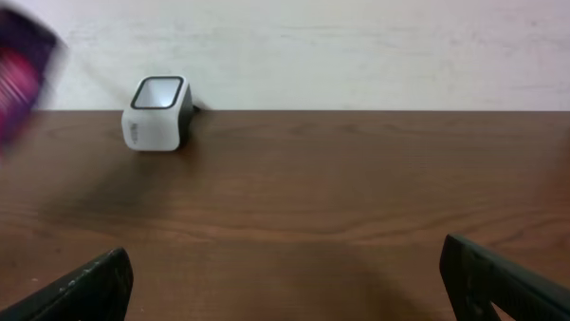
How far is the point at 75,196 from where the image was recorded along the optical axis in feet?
1.264

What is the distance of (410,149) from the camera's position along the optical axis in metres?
0.478

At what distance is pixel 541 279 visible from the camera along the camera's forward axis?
68mm

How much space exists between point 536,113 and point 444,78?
0.200 m

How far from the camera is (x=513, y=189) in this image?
39.3cm

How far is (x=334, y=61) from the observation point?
540 mm

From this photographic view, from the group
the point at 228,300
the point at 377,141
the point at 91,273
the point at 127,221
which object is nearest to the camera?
the point at 91,273

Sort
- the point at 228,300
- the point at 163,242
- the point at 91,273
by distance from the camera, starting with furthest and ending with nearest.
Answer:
the point at 163,242 > the point at 228,300 > the point at 91,273

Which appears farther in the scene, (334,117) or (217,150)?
(334,117)

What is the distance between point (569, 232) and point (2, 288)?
0.564m

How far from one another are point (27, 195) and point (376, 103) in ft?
1.846

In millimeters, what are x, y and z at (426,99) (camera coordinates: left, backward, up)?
(-261, -571, 113)

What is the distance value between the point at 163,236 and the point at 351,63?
412 millimetres

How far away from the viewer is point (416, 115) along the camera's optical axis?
580 millimetres

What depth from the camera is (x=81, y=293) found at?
72 millimetres

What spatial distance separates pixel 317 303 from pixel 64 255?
25.5 centimetres

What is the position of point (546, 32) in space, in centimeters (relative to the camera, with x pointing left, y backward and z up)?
(-42.3, -50.0, 20.6)

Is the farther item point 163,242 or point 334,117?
point 334,117

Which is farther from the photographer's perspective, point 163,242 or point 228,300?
point 163,242

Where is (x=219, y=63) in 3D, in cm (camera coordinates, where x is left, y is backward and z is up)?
(11.9, -55.2, 17.6)

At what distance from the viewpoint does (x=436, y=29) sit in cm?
50.5

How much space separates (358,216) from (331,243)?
0.055 meters

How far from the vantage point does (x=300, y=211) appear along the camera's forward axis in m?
0.362
